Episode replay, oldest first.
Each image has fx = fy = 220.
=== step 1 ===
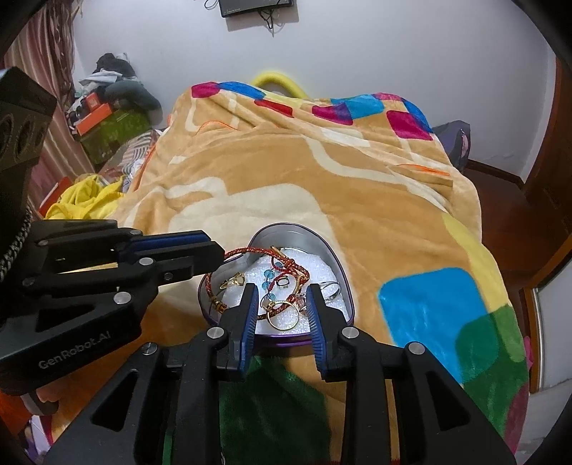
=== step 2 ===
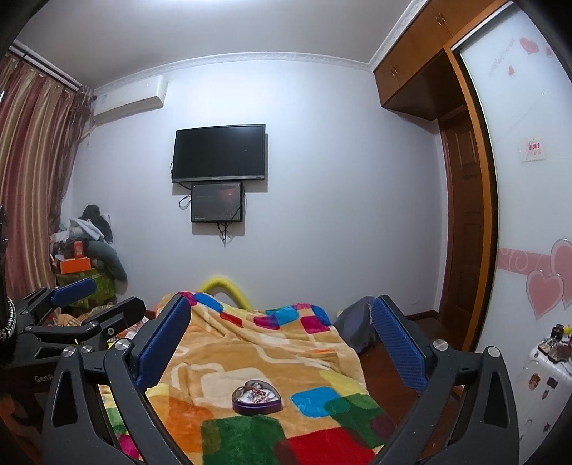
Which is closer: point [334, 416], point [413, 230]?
Point [334, 416].
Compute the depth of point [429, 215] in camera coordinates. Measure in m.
~1.693 m.
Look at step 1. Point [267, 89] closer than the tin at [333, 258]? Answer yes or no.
No.
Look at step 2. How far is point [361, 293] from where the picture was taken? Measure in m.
~1.702 m.
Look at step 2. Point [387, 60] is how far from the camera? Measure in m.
~1.283 m.
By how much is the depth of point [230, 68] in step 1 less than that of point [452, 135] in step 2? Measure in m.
0.366 m.
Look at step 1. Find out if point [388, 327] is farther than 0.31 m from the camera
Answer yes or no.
No.
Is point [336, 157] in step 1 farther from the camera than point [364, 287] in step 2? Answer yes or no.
No.
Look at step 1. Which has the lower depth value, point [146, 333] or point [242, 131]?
Point [146, 333].
